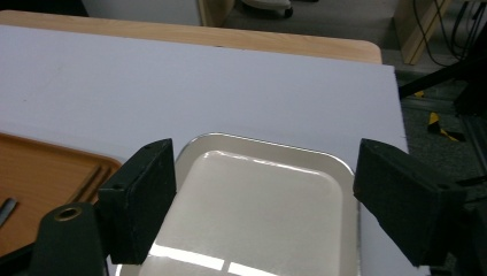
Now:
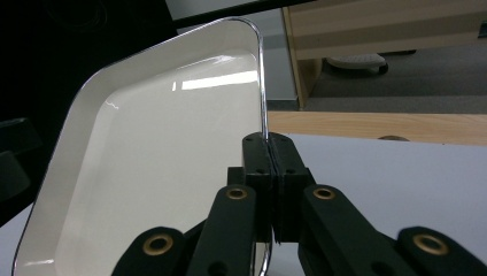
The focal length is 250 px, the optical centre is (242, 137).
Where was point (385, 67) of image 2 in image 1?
[290, 11]
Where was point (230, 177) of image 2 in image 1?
on the gripper
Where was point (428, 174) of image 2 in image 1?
[220, 69]
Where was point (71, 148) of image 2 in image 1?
out of view
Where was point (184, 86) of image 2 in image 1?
out of view
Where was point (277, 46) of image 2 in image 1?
out of view
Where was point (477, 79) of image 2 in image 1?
[356, 32]
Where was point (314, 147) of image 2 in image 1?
[142, 49]
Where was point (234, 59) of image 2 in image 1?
out of view
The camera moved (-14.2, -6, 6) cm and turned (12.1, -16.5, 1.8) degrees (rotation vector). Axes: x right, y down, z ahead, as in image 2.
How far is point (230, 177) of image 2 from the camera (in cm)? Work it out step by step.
In image 1: it moves with the camera, so can't triangulate
Estimated depth ≈ 9.2 cm
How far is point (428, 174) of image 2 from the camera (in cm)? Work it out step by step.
In image 1: (220, 69)
Lens distortion: small
With the camera's turn undone = (220, 69) rotated by (-12.1, 16.5, -1.8) degrees = (291, 123)
Shift in x = 291 − 428 = -137 px
Pixels from centre = 291 − 242 = 49 px
Depth = (focal length × move right − pixels from centre × move ahead) ÷ shift = (250 × (-14.2) − 49 × 6) ÷ (-137) = (-3550 − 294) ÷ (-137) = -3844 ÷ (-137) = 28.1 cm
